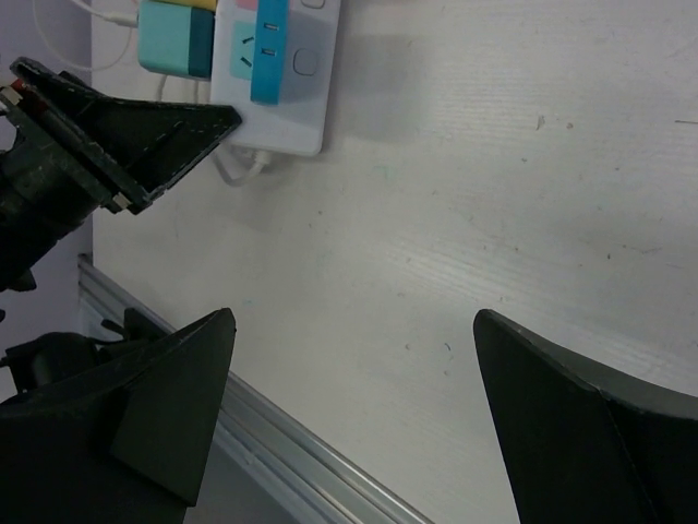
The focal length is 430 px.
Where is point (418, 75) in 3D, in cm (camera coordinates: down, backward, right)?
(-12.0, -26.5, 3.8)

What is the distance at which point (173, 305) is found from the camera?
0.507 meters

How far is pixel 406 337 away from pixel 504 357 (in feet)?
0.573

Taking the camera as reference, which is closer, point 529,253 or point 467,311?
point 529,253

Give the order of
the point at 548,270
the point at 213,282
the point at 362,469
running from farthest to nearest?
the point at 213,282 > the point at 362,469 > the point at 548,270

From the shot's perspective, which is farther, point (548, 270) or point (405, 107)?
point (405, 107)

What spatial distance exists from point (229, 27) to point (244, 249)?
0.192 metres

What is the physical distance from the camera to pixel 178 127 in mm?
273

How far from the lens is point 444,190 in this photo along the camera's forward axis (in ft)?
0.862

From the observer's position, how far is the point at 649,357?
202mm

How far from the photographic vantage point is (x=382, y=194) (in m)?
0.293

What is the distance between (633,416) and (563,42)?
209 millimetres

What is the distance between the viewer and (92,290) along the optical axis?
2.204ft

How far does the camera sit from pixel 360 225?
12.12 inches

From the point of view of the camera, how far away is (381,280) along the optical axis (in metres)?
0.301

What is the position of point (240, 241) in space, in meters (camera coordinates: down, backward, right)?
(-0.026, -0.405, -0.111)

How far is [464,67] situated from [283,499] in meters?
0.387
